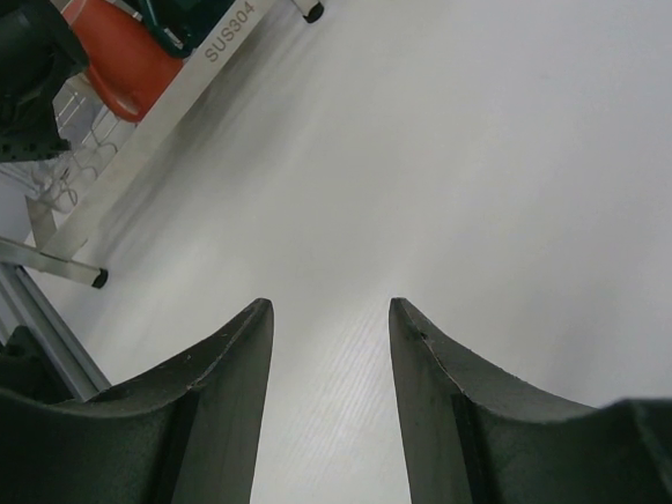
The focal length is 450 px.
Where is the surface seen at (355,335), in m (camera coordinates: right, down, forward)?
(0.013, 0.057, 0.310)

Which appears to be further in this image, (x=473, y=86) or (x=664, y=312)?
(x=473, y=86)

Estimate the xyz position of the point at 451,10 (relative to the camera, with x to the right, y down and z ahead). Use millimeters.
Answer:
(94, -196, 363)

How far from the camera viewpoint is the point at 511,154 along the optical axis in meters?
0.29

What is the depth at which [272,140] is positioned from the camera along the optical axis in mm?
433

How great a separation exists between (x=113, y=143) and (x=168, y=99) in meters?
0.16

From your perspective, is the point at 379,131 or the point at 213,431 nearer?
the point at 213,431

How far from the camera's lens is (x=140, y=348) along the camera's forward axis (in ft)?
1.43

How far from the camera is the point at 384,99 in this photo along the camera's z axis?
0.37 metres

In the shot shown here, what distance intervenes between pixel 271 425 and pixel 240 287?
4.72 inches

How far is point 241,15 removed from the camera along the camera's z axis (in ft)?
1.36

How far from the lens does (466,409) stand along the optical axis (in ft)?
0.22

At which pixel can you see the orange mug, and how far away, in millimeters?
(122, 64), 424 millimeters

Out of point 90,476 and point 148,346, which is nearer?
point 90,476

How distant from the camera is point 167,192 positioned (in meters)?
0.50

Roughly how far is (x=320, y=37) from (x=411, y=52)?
11.8 centimetres

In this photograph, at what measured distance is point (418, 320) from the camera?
121 mm

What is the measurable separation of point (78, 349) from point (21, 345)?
120mm
